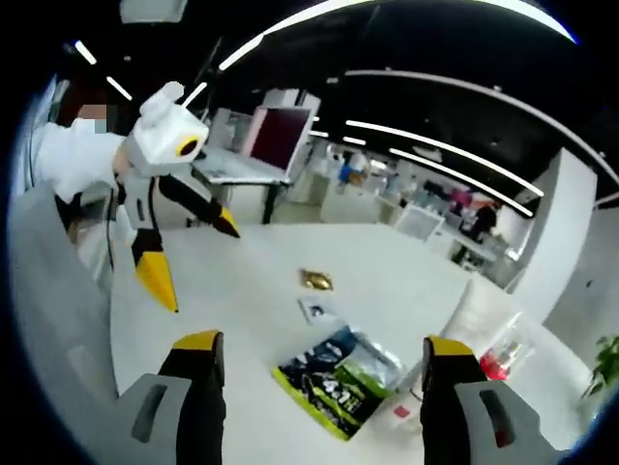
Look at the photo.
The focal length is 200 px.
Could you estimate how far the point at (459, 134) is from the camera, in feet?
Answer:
9.1 ft.
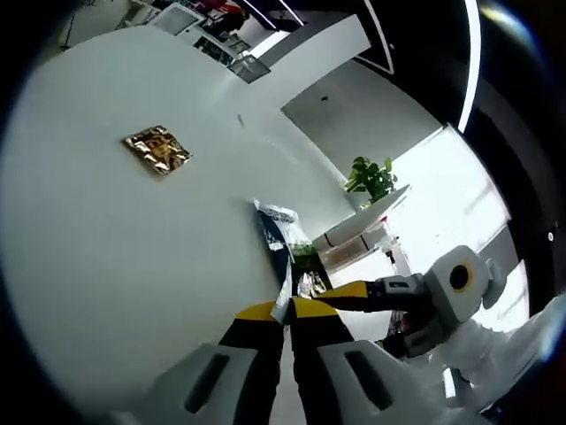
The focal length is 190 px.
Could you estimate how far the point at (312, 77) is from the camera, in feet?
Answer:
7.8 ft.
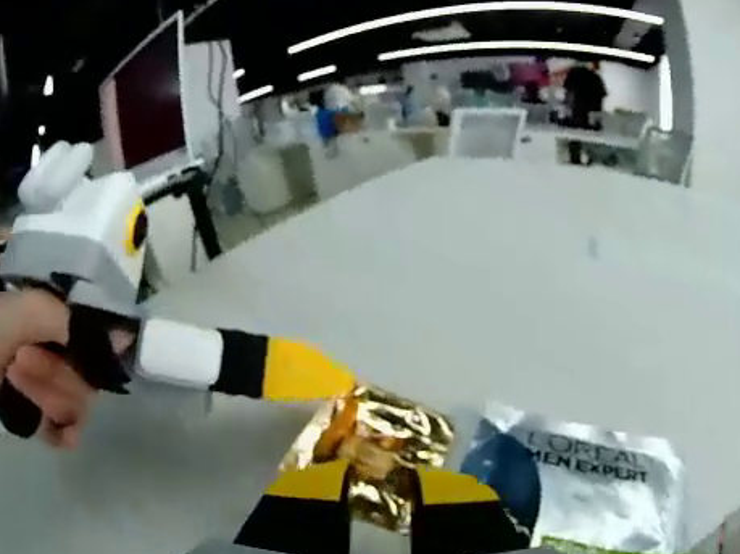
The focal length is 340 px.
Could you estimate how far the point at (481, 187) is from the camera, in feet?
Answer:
1.9 ft.
